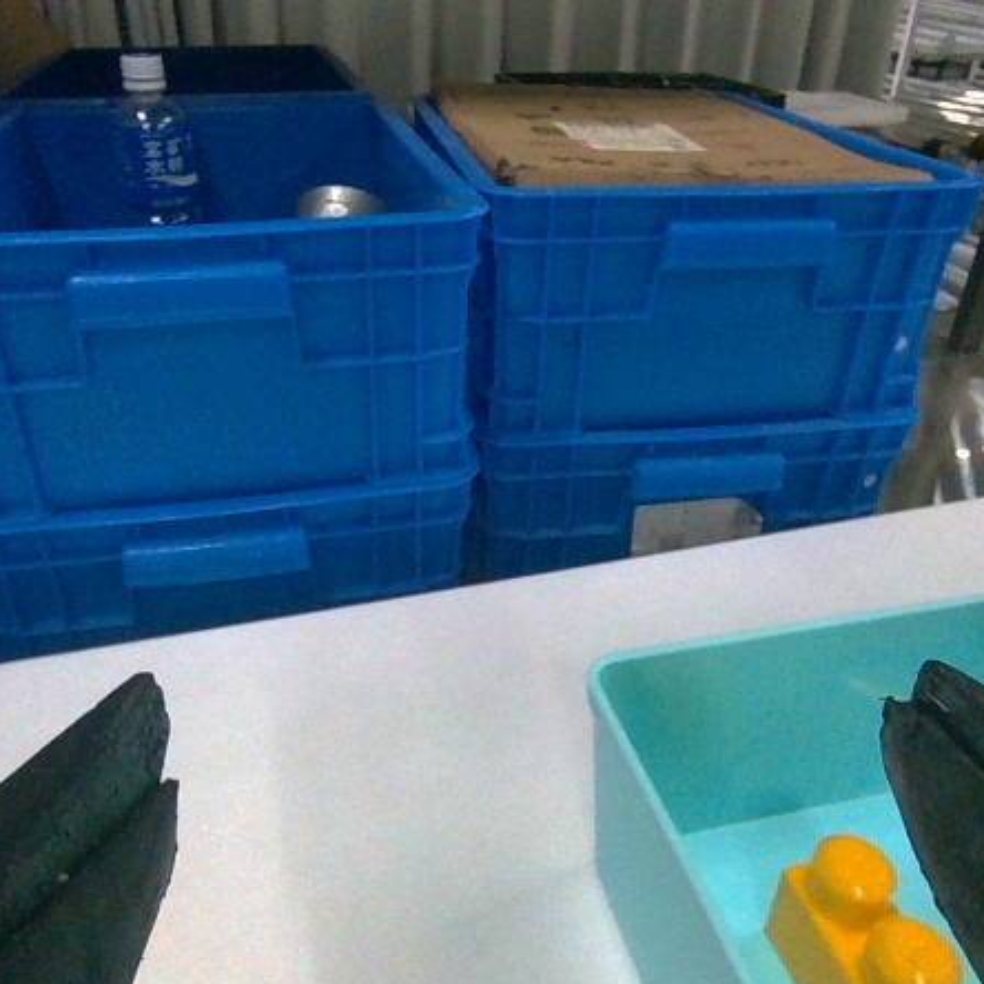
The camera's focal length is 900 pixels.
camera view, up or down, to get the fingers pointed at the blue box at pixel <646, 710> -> It has to go down to point at the blue box at pixel <646, 710>.
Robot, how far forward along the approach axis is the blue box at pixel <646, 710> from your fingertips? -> About 17.1 centimeters along the axis.
